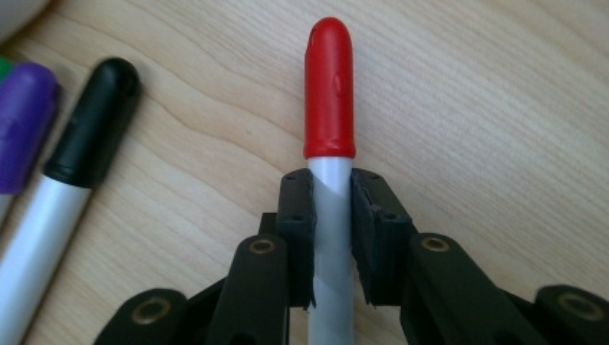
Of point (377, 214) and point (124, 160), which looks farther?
point (124, 160)

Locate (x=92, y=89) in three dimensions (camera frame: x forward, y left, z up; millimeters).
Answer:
(108, 74, 29)

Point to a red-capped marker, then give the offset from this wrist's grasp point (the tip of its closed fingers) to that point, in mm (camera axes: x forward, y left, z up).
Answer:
[329, 92], offset (-26, 2, 29)

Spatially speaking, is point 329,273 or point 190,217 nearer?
point 329,273

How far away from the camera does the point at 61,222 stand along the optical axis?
4.22 inches

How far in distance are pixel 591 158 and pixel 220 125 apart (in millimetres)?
138

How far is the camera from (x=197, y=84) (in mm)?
120

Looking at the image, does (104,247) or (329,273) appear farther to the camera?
(104,247)

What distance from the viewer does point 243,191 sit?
0.382ft

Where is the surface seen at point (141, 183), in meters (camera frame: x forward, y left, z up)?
(0.118, 0.062, -0.004)

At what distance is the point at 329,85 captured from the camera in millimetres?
86

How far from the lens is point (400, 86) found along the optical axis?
11.8cm

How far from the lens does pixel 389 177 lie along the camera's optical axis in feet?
0.379

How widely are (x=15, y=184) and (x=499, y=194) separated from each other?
0.174 meters

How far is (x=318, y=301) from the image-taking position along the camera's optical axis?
3.46 inches

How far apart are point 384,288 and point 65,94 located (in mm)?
136

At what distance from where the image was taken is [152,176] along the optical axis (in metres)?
0.118

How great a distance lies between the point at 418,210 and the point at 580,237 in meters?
0.059
